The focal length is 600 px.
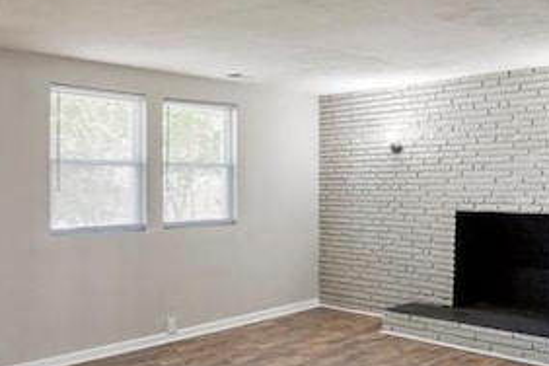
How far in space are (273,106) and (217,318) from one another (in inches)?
91.1

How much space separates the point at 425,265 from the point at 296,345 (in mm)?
1729

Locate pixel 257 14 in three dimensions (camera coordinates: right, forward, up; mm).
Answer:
(-117, 3589, 1003)

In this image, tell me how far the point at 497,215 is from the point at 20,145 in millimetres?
4343

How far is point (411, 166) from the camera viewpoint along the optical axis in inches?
253

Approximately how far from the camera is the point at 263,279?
21.0 ft

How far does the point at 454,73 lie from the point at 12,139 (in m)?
3.95

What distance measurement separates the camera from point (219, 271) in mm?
5856

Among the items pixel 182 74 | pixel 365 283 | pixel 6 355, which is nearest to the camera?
pixel 6 355

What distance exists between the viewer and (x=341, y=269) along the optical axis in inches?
274

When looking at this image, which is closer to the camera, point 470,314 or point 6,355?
point 6,355

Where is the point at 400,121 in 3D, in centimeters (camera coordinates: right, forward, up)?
(125, 650, 64)

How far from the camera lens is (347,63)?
5181 millimetres

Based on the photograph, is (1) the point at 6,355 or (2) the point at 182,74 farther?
(2) the point at 182,74

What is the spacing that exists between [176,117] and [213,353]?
7.02 feet

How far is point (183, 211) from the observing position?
5.59m

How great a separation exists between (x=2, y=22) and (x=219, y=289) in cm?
331

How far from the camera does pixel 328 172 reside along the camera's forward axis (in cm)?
707

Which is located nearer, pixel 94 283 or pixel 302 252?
pixel 94 283

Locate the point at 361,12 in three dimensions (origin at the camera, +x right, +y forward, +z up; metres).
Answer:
(0.48, 3.63, 1.00)

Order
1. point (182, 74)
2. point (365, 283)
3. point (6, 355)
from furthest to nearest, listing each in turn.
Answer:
point (365, 283), point (182, 74), point (6, 355)

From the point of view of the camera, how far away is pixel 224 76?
5.70m

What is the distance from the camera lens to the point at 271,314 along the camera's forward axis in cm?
646
